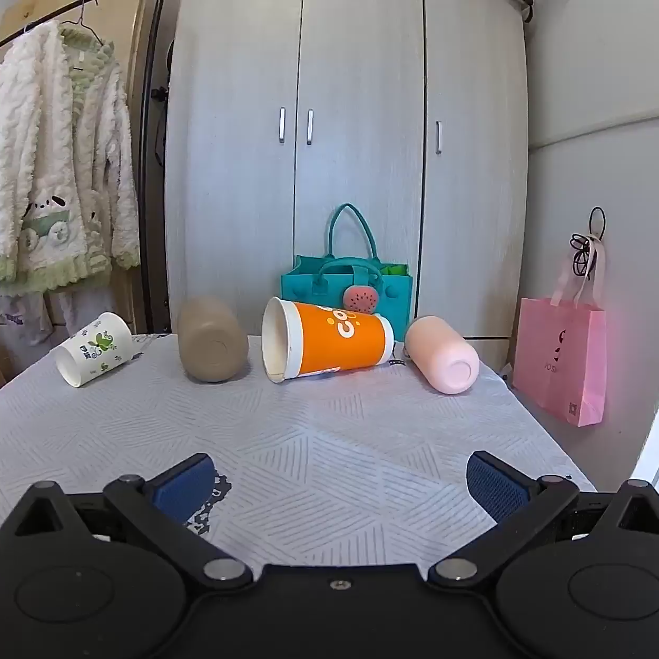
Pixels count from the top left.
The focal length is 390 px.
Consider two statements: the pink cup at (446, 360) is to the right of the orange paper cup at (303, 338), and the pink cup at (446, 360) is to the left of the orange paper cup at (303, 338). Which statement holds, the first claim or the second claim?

The first claim.

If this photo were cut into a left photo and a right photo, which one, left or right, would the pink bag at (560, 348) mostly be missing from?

Left.

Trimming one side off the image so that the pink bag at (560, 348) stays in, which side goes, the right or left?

Left.

